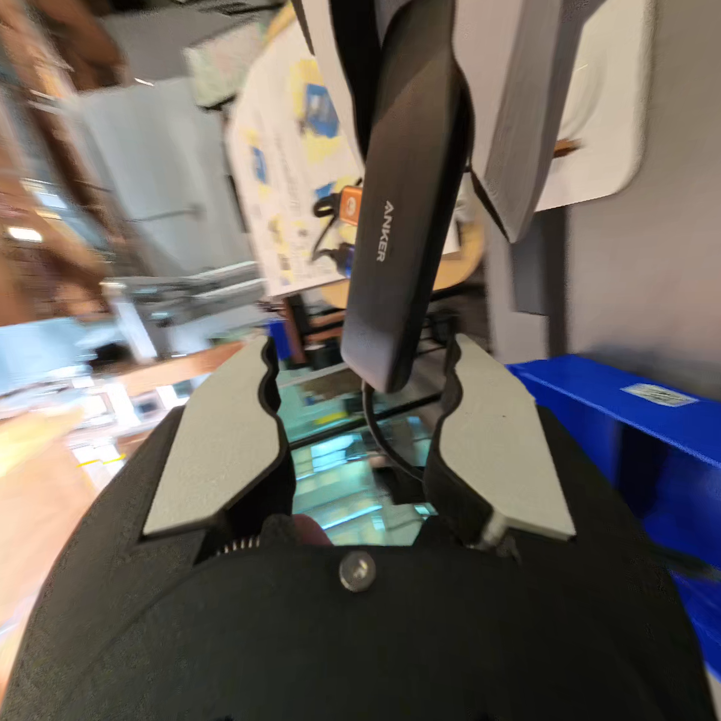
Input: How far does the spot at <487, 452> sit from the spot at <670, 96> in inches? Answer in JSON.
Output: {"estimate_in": 15.3}
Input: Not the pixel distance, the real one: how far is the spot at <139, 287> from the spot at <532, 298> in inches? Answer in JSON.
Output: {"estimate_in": 131.5}
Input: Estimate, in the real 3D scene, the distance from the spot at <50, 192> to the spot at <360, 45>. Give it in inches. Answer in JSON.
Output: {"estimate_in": 139.4}
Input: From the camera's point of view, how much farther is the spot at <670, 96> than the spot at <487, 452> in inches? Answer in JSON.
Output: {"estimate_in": 7.3}
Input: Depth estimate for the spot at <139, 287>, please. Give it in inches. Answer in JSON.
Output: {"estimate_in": 110.7}
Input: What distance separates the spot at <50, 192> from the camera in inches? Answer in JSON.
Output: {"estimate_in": 93.4}
